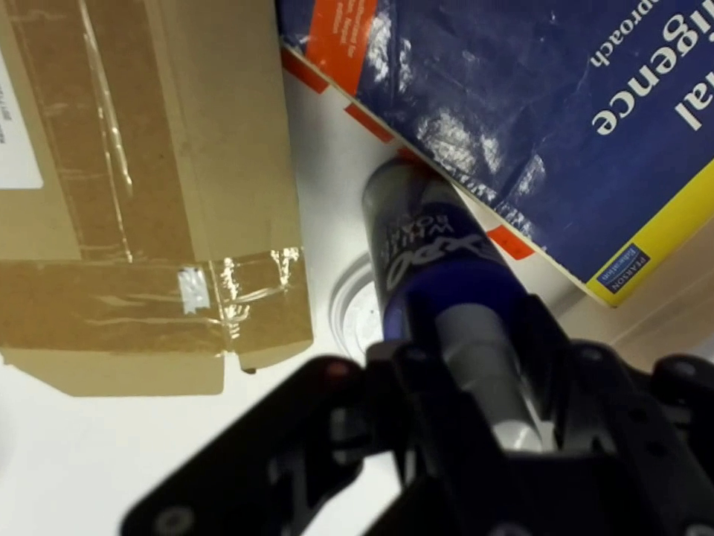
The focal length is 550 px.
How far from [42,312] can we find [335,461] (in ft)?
0.654

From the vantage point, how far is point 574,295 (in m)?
0.325

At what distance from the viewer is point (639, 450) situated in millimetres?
87

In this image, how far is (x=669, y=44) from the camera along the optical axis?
0.762 ft

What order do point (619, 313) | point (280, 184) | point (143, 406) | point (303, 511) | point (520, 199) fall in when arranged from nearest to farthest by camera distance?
point (303, 511) → point (280, 184) → point (520, 199) → point (619, 313) → point (143, 406)

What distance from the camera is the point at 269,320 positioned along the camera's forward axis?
0.862 ft

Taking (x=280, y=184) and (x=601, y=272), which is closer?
(x=280, y=184)

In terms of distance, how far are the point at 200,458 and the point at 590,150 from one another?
226 millimetres

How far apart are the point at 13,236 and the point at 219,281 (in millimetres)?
89

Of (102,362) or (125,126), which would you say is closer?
(125,126)

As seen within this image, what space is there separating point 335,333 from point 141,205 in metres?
0.144

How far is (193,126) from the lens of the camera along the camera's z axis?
21.8 centimetres

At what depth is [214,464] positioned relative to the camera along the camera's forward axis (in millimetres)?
92

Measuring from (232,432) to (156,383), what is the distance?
0.667 feet

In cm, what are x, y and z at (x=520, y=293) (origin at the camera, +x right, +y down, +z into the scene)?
(5.0, 0.8, 16.4)

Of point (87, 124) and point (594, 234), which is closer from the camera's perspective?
point (87, 124)

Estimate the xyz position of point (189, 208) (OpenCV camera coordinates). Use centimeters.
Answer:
(-7.1, -2.5, 23.3)

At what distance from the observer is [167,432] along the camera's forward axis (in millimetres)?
367

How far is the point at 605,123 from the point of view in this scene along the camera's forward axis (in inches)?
9.72

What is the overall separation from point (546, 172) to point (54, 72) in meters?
0.210

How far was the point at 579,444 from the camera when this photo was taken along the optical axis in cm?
11.2

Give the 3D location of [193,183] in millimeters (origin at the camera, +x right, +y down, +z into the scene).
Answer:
(-68, -35, 228)

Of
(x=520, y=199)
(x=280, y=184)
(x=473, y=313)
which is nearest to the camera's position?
(x=473, y=313)
